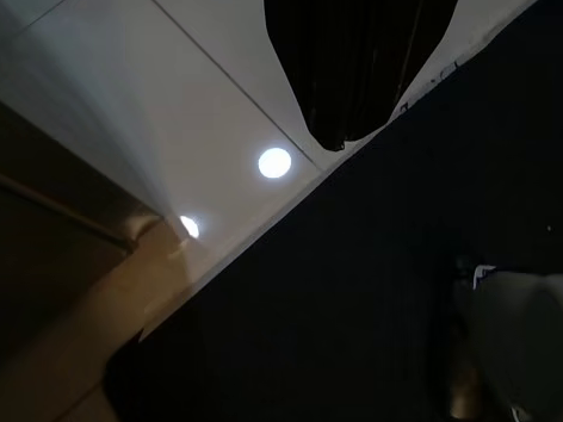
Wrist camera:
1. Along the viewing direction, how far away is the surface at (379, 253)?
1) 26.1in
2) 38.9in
1
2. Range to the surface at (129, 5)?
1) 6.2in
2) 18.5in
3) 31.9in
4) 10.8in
3
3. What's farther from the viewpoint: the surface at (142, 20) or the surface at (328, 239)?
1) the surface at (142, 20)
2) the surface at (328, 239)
1
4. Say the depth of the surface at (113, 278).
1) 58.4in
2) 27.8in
2
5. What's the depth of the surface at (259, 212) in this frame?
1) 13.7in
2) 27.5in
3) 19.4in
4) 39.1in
2
